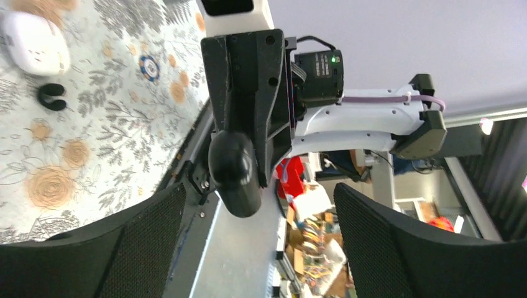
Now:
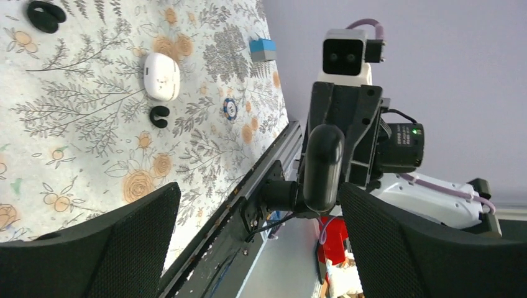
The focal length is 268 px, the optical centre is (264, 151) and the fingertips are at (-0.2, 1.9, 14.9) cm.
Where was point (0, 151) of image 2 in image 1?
out of view
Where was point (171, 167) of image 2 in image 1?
[89, 152]
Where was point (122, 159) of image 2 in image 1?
[13, 160]
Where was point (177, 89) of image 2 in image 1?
[66, 58]
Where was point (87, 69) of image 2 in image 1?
out of view
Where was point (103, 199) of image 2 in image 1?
[3, 214]
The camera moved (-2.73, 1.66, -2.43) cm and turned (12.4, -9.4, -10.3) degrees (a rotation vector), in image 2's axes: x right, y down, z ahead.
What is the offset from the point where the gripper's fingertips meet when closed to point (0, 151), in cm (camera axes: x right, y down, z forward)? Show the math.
In image 1: out of view, so can't triangulate
Depth ≈ 19.1 cm
Right of the camera ≈ -19.0 cm
Down from the camera ≈ 0.0 cm
Offset = (right, down, depth) - fingertips = (-19.0, 0.0, 19.1) - (-0.2, 1.9, 14.9) = (-18.8, -1.9, 4.2) cm
If I closed now, would that point be between the fingertips? no
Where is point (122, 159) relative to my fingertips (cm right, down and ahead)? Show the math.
In image 1: (13, 160)
Lens distortion: small
Corrected for the turn = (13, 160) rotated by (-12.4, 9.4, 10.3) degrees = (80, 177)
Disparity in x = 80 - 122 = -42 px
Pixels from centre = 80 - 264 = -184 px
Depth = (focal length * move right - pixels from centre * move ahead) / disparity = (268 * (-2.73) - (-184) * (-2.43)) / (-42) = (-731.64 - 447.12) / (-42) = -1178.76 / (-42) = 28.1 cm
Right of the camera ≈ -15.1 cm
Down from the camera ≈ 0.8 cm
Offset = (right, down, depth) - fingertips = (-15.1, 0.8, 28.1) - (-0.2, 1.9, 14.9) = (-14.9, -1.1, 13.2) cm
If I closed now, would that point be between the fingertips? no
